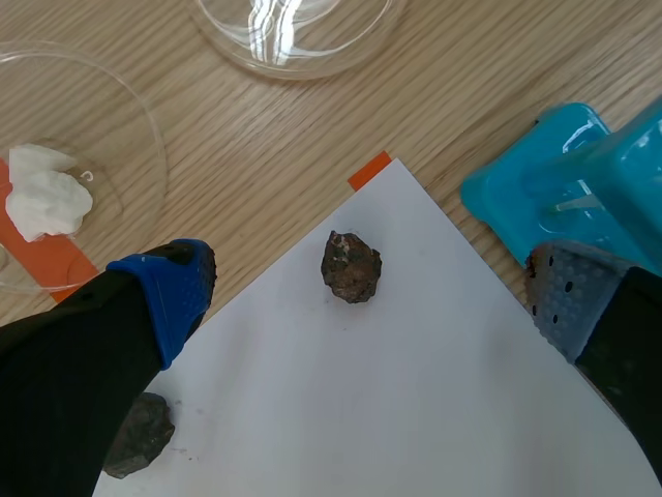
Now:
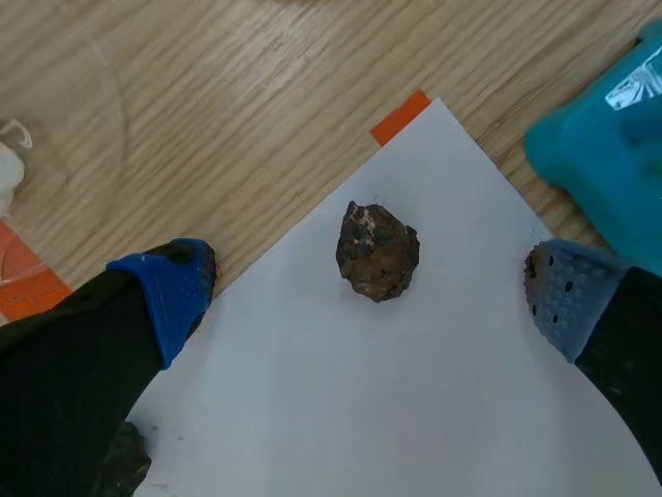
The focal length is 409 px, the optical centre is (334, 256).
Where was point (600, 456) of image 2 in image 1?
[521, 428]
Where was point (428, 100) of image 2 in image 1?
[390, 159]
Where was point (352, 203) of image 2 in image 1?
[333, 232]
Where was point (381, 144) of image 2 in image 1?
[355, 189]
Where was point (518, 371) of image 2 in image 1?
[458, 360]
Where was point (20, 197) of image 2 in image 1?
[85, 222]
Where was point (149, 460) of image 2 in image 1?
[173, 427]
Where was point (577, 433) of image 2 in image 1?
[504, 410]
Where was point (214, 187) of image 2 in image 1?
[232, 218]
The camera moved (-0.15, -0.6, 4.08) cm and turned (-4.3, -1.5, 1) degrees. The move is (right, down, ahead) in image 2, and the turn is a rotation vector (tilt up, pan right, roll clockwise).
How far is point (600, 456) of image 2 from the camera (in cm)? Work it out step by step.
Match in image 1: (521, 428)
Lens distortion: small
With the camera's turn undone = (521, 428) rotated by (4.3, 1.5, -1) degrees = (531, 391)
Parallax in x = 531 − 600 = -69 px
Pixels from centre = 531 − 334 = 197 px
Depth = (focal length × move right − pixels from centre × move ahead) ÷ parallax = (409 × (-0.15) − 197 × 4.08) ÷ (-69) = (-61.35 − 803.76) ÷ (-69) = -865.11 ÷ (-69) = 12.5 cm
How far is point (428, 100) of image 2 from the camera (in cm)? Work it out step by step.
Match in image 1: (390, 159)
Lens distortion: small
With the camera's turn undone = (390, 159) rotated by (4.3, 1.5, -1) degrees = (400, 124)
Parallax in x = 400 − 428 = -28 px
Pixels from centre = 400 − 334 = 66 px
Depth = (focal length × move right − pixels from centre × move ahead) ÷ parallax = (409 × (-0.15) − 66 × 4.08) ÷ (-28) = (-61.35 − 269.28) ÷ (-28) = -330.63 ÷ (-28) = 11.8 cm
